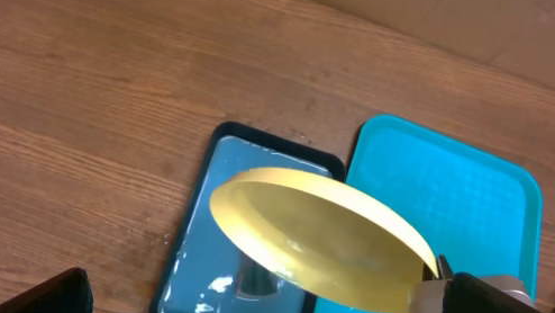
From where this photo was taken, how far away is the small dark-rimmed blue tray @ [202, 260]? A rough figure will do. 462 mm
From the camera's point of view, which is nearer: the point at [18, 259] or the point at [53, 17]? The point at [18, 259]
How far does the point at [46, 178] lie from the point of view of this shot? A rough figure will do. 463 mm
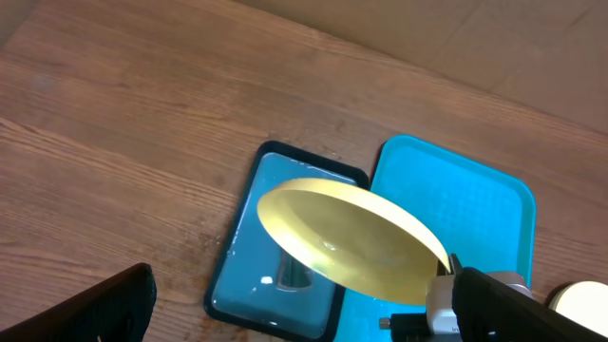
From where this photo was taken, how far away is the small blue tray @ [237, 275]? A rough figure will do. 454 mm
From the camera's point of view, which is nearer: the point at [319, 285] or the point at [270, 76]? The point at [319, 285]
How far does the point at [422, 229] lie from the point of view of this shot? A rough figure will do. 221 mm
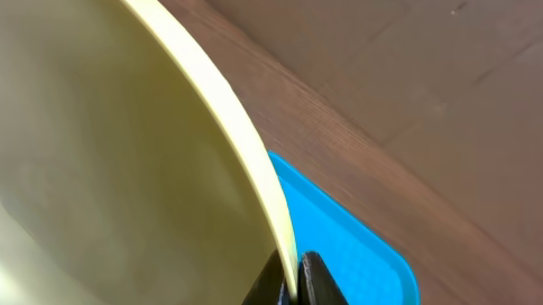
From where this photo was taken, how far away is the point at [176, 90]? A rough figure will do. 98 mm
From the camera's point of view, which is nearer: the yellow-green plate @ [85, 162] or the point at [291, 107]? The yellow-green plate @ [85, 162]
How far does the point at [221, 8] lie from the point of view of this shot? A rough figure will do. 551 mm
